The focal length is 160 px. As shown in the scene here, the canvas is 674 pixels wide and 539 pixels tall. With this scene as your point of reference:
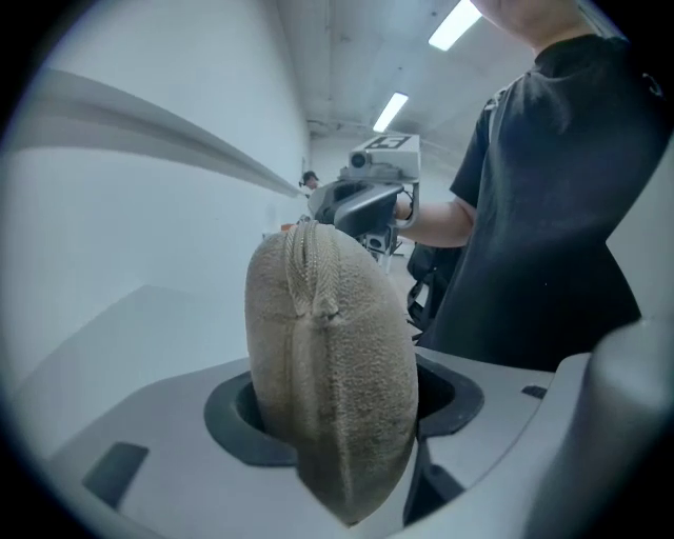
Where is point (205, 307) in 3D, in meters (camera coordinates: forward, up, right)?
(0.944, -0.277, -1.008)

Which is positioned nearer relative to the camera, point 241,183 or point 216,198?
point 216,198

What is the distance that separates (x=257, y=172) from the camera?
1.52 m

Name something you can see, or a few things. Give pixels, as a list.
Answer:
- case [331,368]

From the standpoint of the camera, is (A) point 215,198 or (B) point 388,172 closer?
(B) point 388,172

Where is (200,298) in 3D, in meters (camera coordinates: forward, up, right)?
(0.887, -0.197, -0.995)

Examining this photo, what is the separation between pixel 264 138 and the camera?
1.25 m

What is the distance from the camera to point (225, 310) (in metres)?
1.21

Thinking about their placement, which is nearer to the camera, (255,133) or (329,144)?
(255,133)

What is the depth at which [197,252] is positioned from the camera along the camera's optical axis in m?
0.84

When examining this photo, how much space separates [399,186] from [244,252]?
1766 millimetres

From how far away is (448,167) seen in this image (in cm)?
342.9

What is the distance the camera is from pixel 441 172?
3507 millimetres

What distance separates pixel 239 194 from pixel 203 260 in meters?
0.74

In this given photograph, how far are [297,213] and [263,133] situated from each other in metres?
2.78

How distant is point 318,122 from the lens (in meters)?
2.93

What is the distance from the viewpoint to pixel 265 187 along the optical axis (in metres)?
1.84

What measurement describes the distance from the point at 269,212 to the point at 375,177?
2.32 metres
